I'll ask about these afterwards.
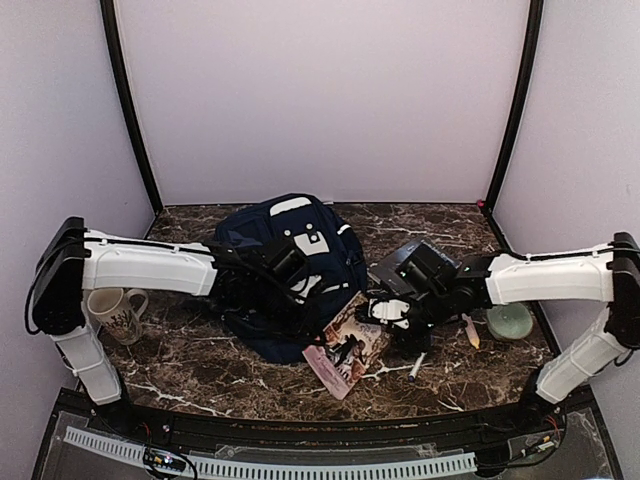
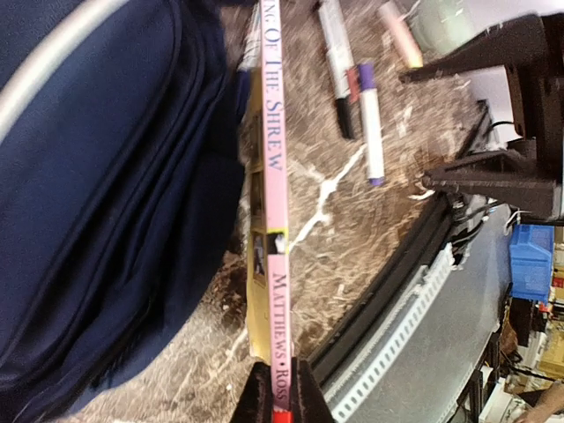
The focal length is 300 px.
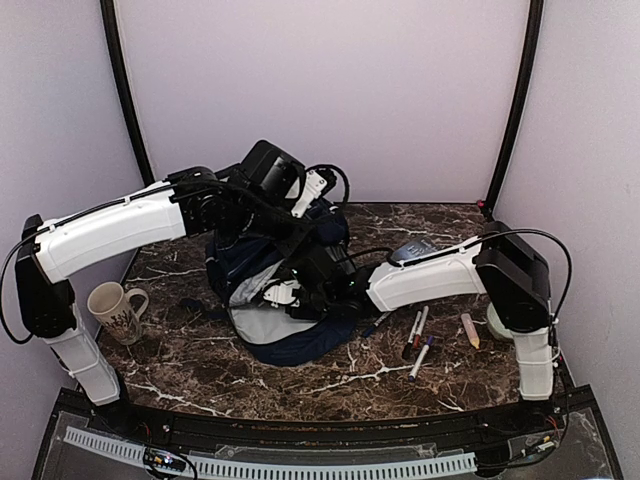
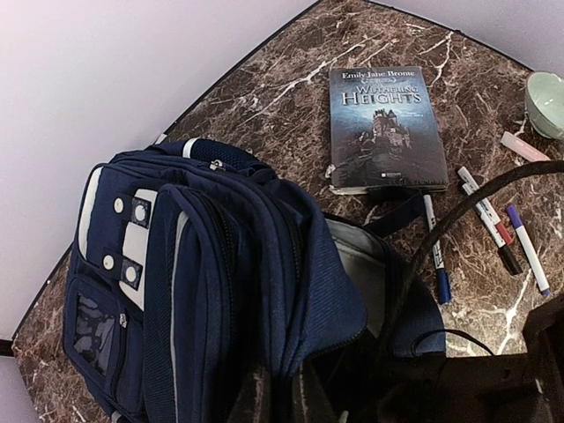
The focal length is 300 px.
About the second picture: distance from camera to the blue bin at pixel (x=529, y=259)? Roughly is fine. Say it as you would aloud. Five hundred forty-six millimetres.
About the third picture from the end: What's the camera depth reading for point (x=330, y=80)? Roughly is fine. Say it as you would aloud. Two hundred fifty-two millimetres.
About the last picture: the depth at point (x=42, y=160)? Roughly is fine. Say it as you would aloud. Three hundred eighty-nine millimetres.
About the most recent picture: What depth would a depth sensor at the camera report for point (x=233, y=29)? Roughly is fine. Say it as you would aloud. Five hundred seven millimetres.
